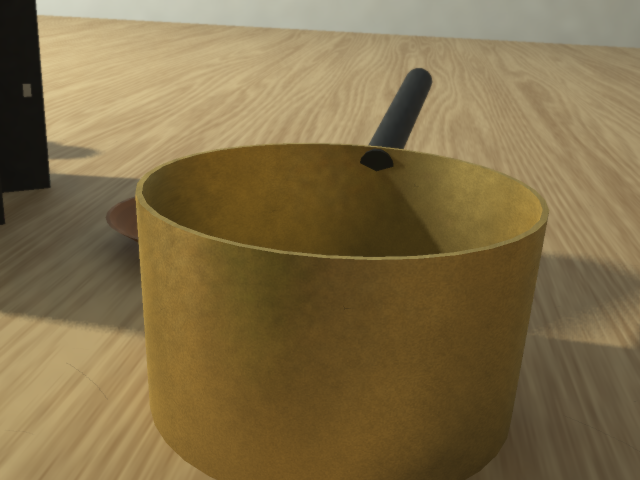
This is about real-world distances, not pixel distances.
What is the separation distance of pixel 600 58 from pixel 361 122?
143.7 centimetres

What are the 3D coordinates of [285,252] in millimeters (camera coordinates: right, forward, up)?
(-13, 286, -5)

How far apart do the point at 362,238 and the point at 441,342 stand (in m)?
0.19

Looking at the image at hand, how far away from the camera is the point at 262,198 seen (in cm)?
46.6

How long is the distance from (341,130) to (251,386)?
2.654 feet

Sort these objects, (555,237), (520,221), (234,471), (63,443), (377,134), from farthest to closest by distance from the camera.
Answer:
(555,237) → (377,134) → (520,221) → (63,443) → (234,471)

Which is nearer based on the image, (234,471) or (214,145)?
(234,471)

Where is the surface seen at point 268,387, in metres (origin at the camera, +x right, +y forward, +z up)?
(-0.021, 0.307, -0.060)

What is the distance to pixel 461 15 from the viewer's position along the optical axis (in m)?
2.78

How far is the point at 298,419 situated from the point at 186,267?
0.254 ft

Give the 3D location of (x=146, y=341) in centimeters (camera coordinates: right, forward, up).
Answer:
(-8.5, 37.1, -5.0)

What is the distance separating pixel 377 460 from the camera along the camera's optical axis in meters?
0.32

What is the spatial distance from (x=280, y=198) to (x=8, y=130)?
1.218 feet

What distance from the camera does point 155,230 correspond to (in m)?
0.32

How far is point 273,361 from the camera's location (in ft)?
0.99

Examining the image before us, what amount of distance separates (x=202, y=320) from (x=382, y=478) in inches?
4.01

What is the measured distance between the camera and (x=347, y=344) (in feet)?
0.97

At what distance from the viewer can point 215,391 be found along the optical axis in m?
0.32

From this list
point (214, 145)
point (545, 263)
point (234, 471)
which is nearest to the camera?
point (234, 471)

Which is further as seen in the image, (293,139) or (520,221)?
(293,139)

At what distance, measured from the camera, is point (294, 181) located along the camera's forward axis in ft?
1.54

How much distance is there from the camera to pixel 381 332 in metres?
0.29
